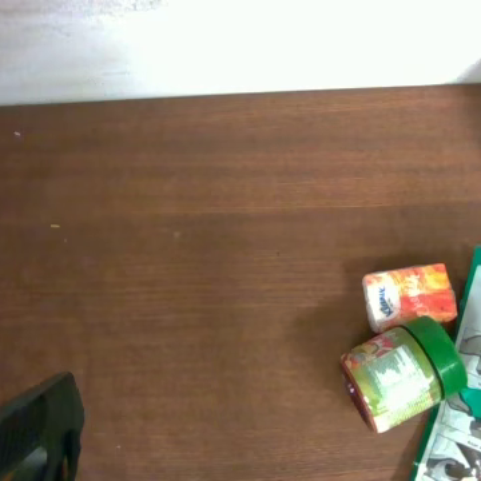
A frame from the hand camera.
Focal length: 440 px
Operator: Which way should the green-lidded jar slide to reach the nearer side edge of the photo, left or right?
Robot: Right.
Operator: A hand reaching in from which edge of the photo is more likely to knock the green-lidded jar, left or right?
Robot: Right.
